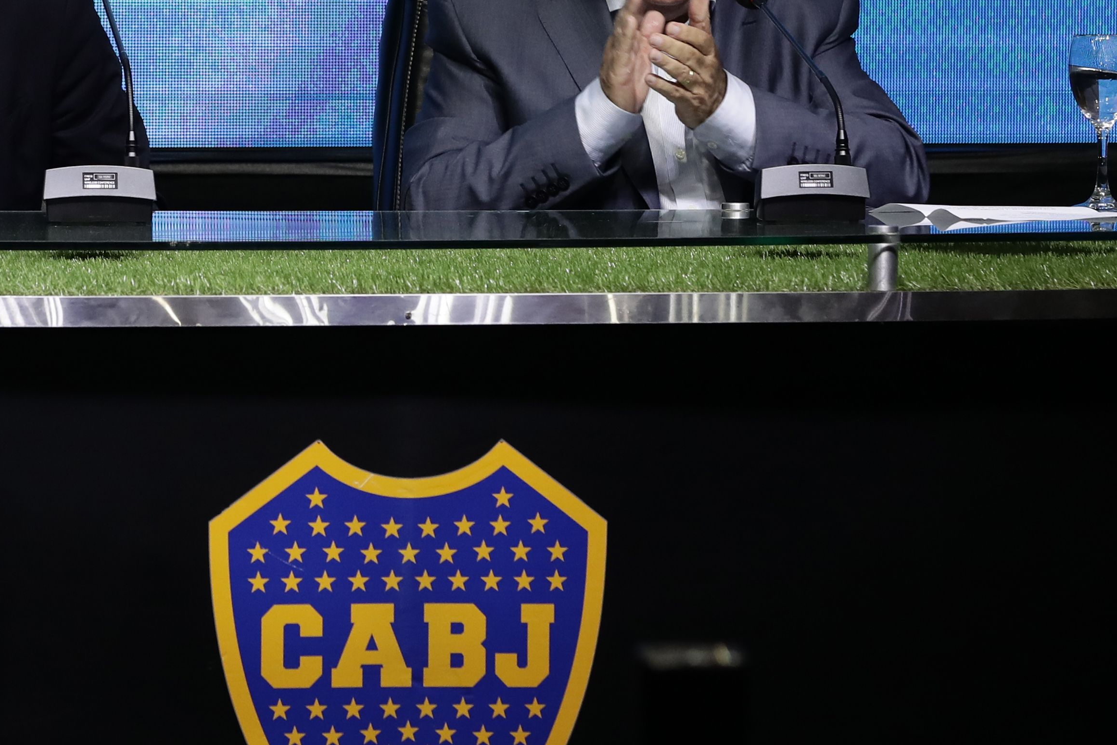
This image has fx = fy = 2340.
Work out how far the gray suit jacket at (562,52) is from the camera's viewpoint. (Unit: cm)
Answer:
265.9 centimeters.
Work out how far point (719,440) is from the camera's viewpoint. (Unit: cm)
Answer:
185.8 centimeters.
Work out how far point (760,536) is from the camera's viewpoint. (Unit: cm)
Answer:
185.9 centimeters.
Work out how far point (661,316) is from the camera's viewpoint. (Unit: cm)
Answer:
182.7 centimeters.
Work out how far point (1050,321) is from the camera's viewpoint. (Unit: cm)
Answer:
187.2 centimeters.
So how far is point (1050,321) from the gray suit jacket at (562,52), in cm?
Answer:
88.7 centimeters.
